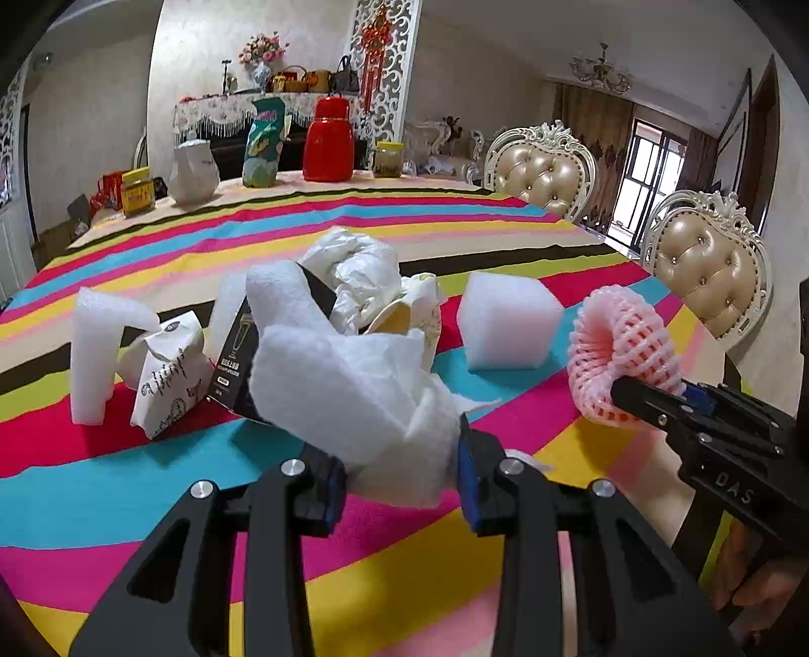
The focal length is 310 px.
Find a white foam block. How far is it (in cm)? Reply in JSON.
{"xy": [509, 318], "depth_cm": 20.6}
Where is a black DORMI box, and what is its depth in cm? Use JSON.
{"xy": [228, 388], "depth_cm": 13.7}
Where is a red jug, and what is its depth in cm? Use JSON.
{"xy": [329, 138], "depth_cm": 66.1}
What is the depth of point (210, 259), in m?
0.327
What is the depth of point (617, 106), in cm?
309.0
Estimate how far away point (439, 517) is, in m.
0.138
